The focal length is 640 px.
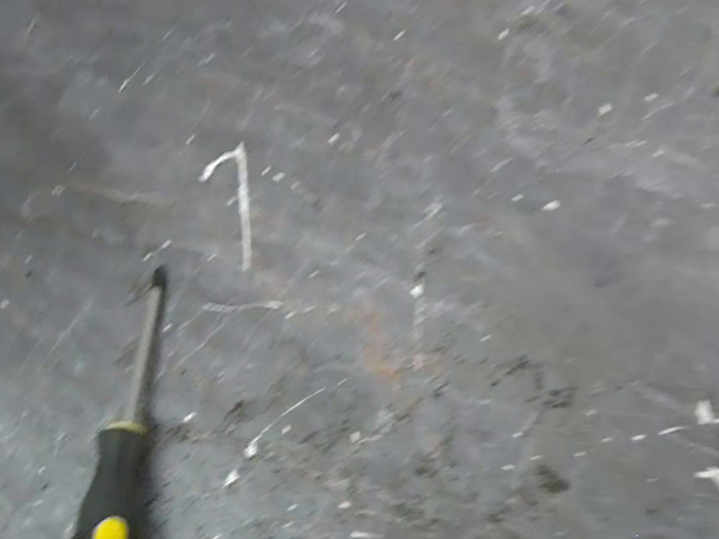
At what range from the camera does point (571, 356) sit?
25.5 cm

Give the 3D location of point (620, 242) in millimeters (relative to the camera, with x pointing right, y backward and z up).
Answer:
(120, -283, 11)

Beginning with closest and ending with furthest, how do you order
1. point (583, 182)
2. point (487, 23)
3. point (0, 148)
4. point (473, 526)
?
point (473, 526) < point (583, 182) < point (0, 148) < point (487, 23)

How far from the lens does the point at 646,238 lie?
0.931ft

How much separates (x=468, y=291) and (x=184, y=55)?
7.89 inches

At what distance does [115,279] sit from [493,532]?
0.618 feet

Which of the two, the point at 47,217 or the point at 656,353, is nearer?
the point at 656,353

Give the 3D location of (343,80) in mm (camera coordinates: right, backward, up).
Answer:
(-6, -348, 89)

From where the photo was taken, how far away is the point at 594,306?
26.6 cm

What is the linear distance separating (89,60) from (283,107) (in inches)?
4.26

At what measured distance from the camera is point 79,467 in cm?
24.6

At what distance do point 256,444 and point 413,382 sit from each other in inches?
2.57

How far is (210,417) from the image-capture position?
25.3 centimetres

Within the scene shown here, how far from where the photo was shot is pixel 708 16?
36.2 cm

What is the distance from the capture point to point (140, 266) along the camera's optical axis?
294 millimetres

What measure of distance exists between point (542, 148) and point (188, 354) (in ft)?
0.62

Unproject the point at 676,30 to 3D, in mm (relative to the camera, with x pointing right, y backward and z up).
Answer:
(180, -357, 124)

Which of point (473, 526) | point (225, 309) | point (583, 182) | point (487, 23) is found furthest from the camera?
point (487, 23)

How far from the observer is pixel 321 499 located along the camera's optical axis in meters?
0.23

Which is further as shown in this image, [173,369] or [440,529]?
[173,369]

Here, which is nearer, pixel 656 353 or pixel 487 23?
pixel 656 353

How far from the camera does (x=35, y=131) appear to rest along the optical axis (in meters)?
0.34

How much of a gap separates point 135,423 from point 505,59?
0.825ft
